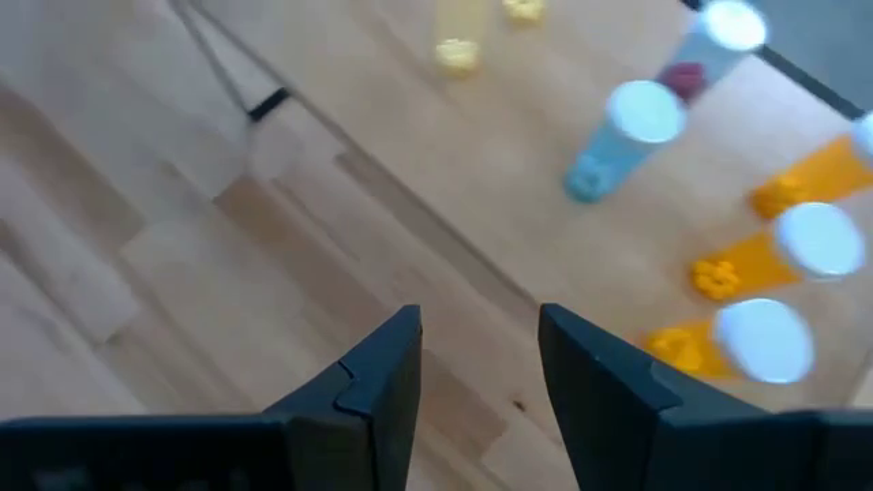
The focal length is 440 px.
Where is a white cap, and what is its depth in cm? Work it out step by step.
Position in the image: (761, 332)
Endpoints: (764, 299), (764, 381)
Apparent span = 381 − 299 = 82 px
Actual span ≈ 2.6 cm
Depth = focal length × actual span / apparent span = 440 × 2.6 / 82 = 14.0 cm
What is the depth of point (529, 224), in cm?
21.1
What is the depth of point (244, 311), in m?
0.334
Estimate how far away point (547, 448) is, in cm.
32.2
